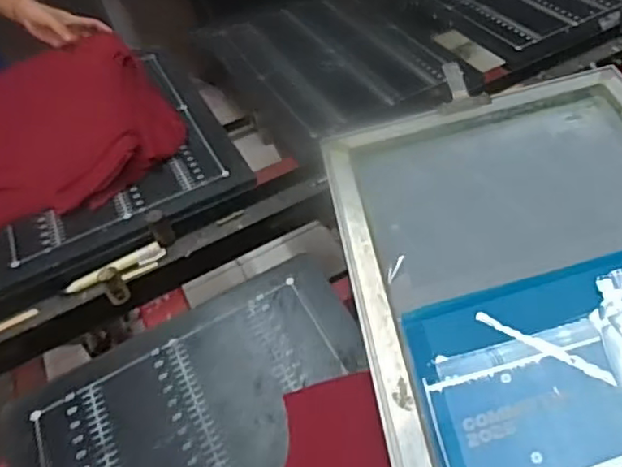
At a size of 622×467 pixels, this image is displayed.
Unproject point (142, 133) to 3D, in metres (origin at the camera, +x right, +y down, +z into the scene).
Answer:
(-0.274, -0.174, 1.078)

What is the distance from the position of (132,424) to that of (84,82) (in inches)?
25.23

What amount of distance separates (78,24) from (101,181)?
0.394 meters

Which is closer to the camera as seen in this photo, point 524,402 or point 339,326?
point 524,402

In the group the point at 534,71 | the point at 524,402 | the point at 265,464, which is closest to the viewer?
the point at 524,402

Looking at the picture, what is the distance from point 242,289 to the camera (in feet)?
2.860

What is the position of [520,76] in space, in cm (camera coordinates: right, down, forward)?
(39.5, -29.5, 107.2)

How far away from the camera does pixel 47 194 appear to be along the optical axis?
1071mm

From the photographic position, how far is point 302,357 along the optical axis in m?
0.777

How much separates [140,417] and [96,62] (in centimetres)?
68.4

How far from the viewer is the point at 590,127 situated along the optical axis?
2.643 ft

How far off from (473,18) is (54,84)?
2.700 ft

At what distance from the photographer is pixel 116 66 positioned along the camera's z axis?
1170 mm

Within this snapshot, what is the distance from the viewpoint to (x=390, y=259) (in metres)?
0.759

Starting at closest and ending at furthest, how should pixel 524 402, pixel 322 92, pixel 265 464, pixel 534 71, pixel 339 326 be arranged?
pixel 524 402 → pixel 265 464 → pixel 339 326 → pixel 534 71 → pixel 322 92

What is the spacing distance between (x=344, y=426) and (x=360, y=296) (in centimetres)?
14.2

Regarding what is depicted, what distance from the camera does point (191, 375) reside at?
0.798 m

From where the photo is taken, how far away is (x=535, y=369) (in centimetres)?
61.5

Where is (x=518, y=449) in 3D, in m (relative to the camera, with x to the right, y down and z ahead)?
(0.197, 0.200, 0.578)

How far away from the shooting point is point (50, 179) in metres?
1.077

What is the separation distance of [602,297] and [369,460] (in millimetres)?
304

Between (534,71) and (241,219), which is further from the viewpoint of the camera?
(534,71)
